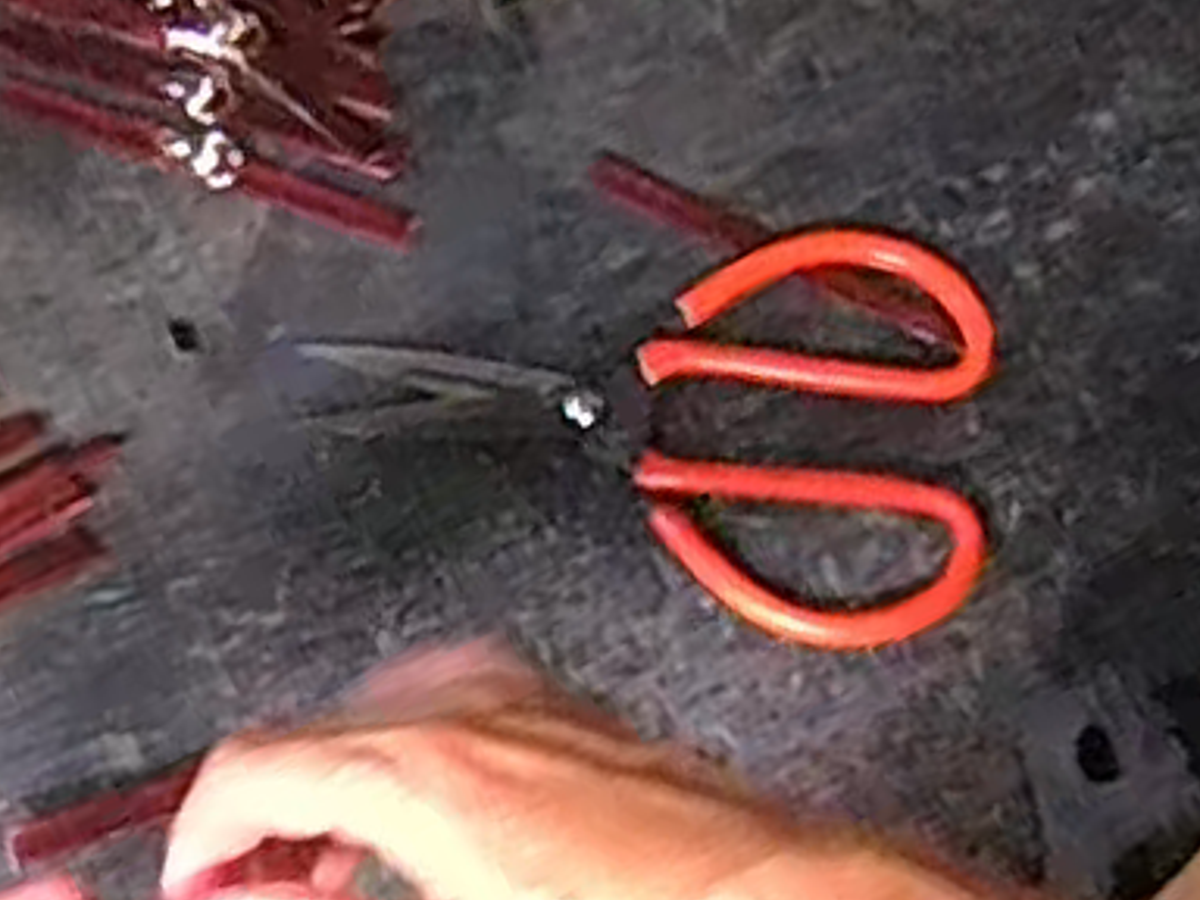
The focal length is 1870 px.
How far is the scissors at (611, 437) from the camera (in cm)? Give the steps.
Edges: (370, 416), (974, 279)
Real span across the line of sight ~ 19.6 cm
Apparent span = sqrt((974 - 370)**2 + (416 - 279)**2) = 619 px
Depth = focal length * real span / apparent span = 1870 * 19.6 / 619 = 59.2 cm
